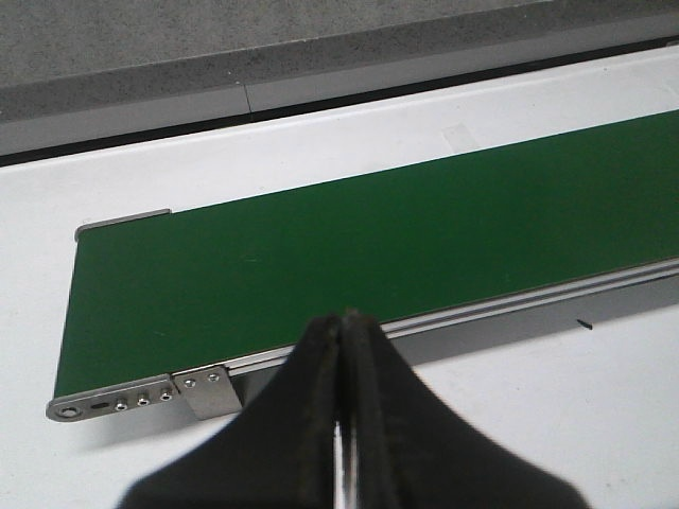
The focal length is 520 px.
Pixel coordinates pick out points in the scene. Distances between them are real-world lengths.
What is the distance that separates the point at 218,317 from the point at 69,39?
40.5cm

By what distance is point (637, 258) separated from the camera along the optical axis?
37.4 cm

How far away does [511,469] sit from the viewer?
0.210ft

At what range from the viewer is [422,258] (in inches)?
15.28

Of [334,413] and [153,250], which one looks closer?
[334,413]

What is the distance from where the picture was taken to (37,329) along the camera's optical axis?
1.480 feet

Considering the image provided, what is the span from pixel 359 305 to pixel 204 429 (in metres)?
0.148

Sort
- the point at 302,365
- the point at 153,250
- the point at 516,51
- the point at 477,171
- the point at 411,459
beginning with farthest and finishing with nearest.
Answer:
the point at 516,51, the point at 477,171, the point at 153,250, the point at 302,365, the point at 411,459

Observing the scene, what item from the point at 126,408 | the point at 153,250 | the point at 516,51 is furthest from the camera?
the point at 516,51

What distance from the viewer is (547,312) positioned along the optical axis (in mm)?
430

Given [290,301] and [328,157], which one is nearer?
[290,301]

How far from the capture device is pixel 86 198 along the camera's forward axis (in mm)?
557

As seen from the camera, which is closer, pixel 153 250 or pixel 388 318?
pixel 388 318

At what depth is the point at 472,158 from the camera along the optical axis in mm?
457

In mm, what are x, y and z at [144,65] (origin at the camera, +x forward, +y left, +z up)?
(547, 204, 173)

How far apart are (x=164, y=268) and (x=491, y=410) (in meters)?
0.265

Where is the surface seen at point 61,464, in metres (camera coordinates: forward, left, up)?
(0.374, 0.200, -0.167)

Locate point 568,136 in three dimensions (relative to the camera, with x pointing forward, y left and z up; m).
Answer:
(0.467, -0.203, 0.085)

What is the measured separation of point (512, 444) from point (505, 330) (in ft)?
0.297

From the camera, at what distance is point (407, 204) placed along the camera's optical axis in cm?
42.6

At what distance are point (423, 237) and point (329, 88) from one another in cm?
29.2

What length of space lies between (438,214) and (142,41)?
0.388 meters

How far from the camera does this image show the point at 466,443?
0.070 meters
